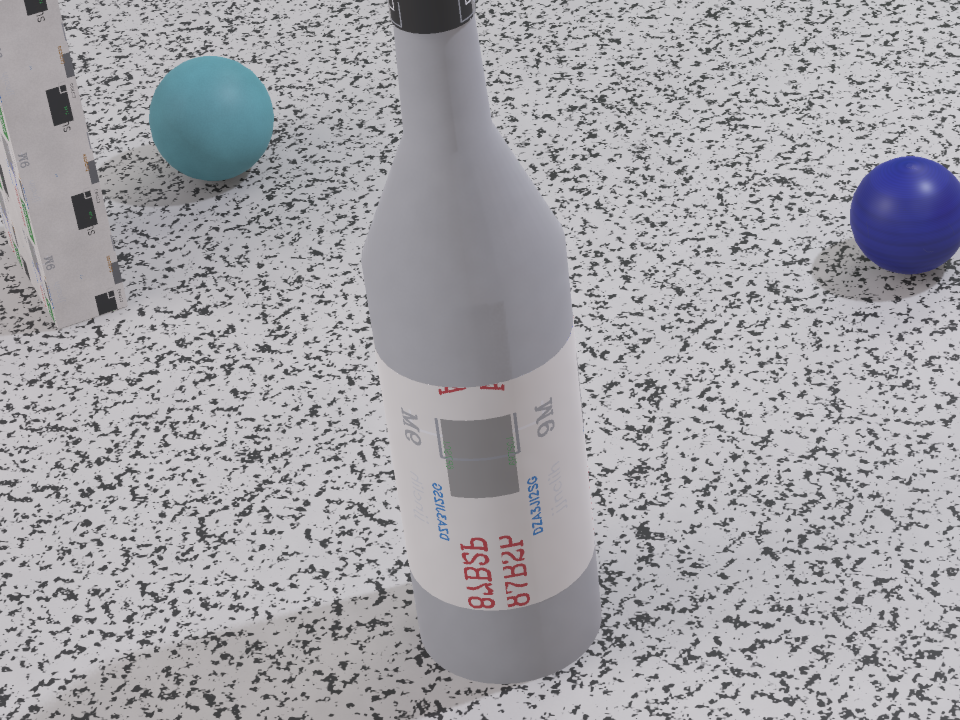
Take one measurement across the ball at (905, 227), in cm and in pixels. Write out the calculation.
Real size ≈ 5.6 cm
Endpoints: (905, 156), (905, 273)
Size in the image = 273 - 156 = 117 px
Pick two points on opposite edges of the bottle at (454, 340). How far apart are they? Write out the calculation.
Real size ≈ 7.5 cm
Endpoints: (375, 349), (574, 329)
Size in the image = sqrt((574 - 375)^2 + (349 - 329)^2) = 200 px
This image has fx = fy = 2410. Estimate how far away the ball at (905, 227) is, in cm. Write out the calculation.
Distance from the camera = focal length * real size / size in the image = 2410 * 5.6 / 117 = 115.4 cm
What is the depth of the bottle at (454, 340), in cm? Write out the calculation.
Distance from the camera = focal length * real size / size in the image = 2410 * 7.5 / 200 = 90.4 cm
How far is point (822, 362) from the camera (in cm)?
112.0
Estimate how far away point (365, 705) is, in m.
0.97
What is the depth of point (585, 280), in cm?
119.4
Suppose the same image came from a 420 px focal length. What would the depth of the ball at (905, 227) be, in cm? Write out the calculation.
Distance from the camera = focal length * real size / size in the image = 420 * 5.6 / 117 = 20.1 cm
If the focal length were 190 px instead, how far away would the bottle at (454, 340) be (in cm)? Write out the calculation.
Distance from the camera = focal length * real size / size in the image = 190 * 7.5 / 200 = 7.1 cm
